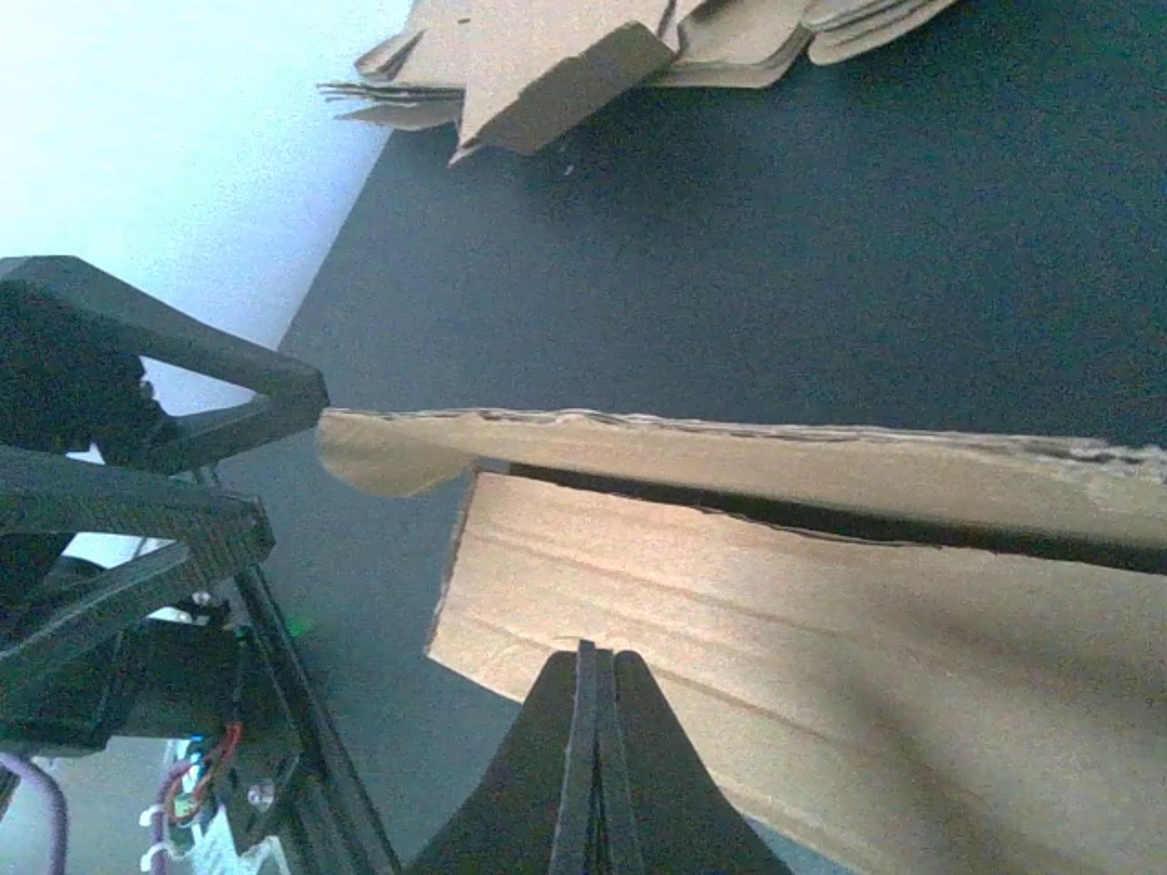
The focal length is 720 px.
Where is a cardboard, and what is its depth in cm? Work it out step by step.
Location: (918, 710)
Opposite edges: (785, 831), (830, 538)
Size in the image = sqrt((830 - 785)^2 + (831 - 538)^2) = 296 px
Actual size ≈ 4.5 cm
Depth = focal length * actual size / size in the image = 720 * 4.5 / 296 = 10.9 cm
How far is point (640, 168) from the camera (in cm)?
34.1
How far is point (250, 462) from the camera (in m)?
0.56
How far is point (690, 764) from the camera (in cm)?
6.7
